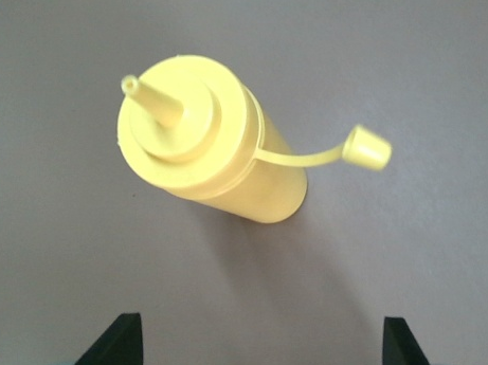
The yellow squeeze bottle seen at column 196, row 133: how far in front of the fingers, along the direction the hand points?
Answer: Roughly 1.0cm
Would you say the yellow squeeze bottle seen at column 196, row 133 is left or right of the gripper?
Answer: Left
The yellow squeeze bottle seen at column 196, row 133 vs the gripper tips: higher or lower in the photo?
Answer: Higher
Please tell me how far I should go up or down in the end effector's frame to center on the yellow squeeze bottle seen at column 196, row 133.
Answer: Up 7.7cm
